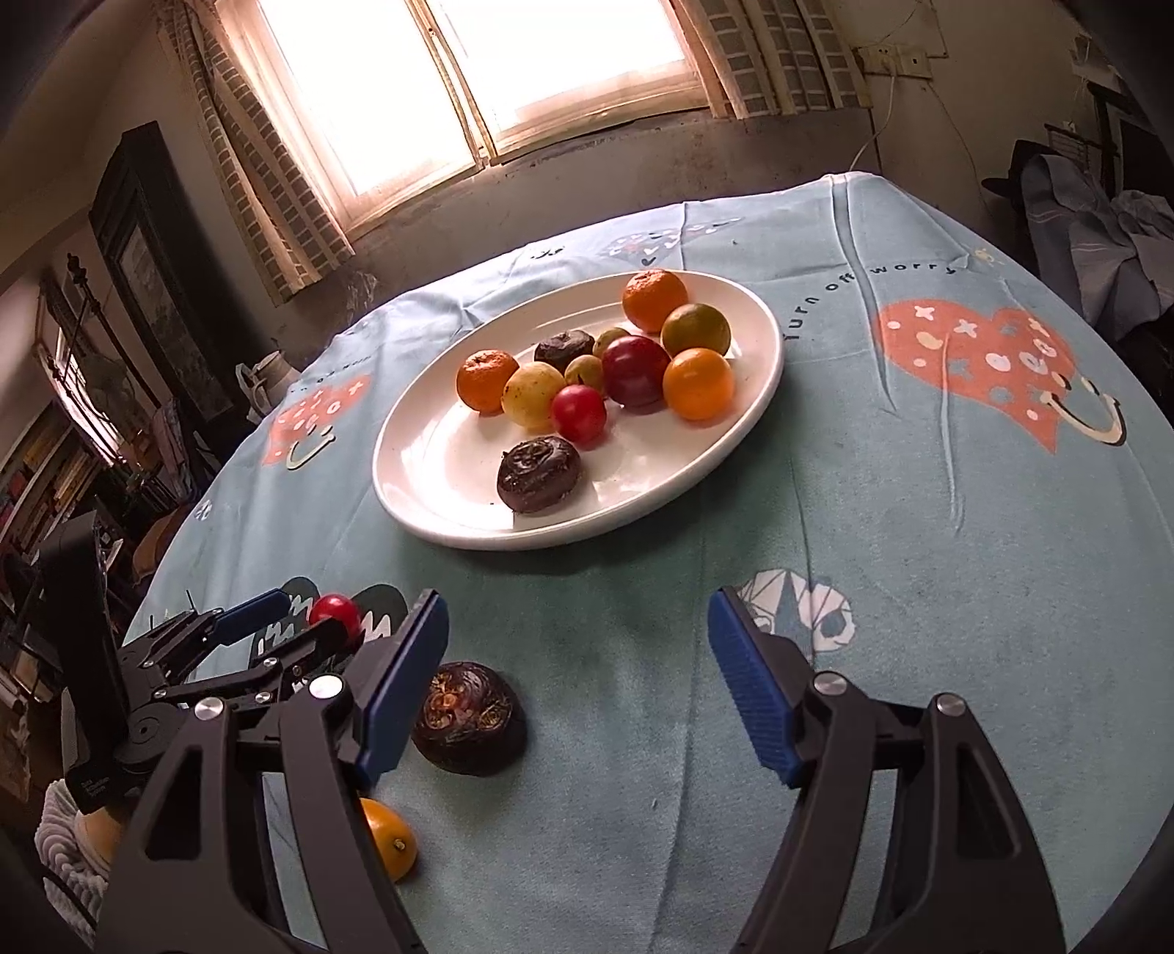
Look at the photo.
**Where along the depth axis is the white plate, counting from the camera? [centimeters]**
28.3

**2 cm wide hole, the smooth orange fruit seen at (698, 379) pass or not
(Y/N)**
N

**Tell me how wide the small red tomato seen at (577, 409) is. [centimeters]**
2.8

**Distance of the smooth orange fruit seen at (698, 379) relative to the white plate seen at (438, 455)? [centimeters]**
17.1

